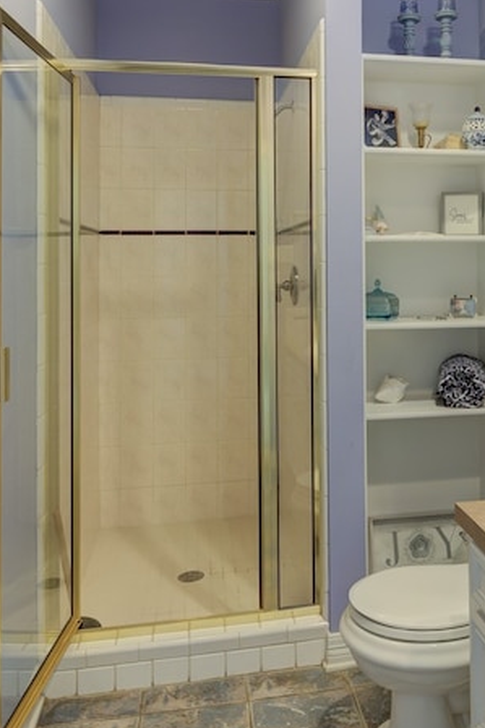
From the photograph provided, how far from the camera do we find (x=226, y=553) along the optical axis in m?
3.05

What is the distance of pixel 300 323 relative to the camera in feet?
8.05

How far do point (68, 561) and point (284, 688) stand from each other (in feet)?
2.55

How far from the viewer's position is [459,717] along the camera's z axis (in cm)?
206

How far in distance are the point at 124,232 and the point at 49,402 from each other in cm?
114

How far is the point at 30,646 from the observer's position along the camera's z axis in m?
2.17

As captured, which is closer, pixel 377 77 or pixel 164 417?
pixel 377 77

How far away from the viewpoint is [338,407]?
2.41 m

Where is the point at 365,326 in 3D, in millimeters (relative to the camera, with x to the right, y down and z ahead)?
(420, -132, 2420)

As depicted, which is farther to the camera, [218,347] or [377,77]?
[218,347]

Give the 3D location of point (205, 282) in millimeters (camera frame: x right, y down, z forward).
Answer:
(-152, -360, 3125)

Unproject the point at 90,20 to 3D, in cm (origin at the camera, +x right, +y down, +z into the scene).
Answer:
(-71, -159, 322)

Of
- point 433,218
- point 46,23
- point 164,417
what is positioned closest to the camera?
point 46,23

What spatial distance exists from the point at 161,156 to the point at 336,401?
4.63 feet

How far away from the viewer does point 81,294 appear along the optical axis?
115 inches

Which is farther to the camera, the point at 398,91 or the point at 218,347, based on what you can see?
the point at 218,347

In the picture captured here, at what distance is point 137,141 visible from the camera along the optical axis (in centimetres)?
311

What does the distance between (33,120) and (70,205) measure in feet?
1.45

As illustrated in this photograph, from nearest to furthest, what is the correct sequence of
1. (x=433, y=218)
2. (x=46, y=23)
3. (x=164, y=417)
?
(x=46, y=23)
(x=433, y=218)
(x=164, y=417)

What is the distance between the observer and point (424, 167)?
264cm

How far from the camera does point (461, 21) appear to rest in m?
2.59

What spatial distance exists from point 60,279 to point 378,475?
1386mm

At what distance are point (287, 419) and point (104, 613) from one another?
0.89 meters
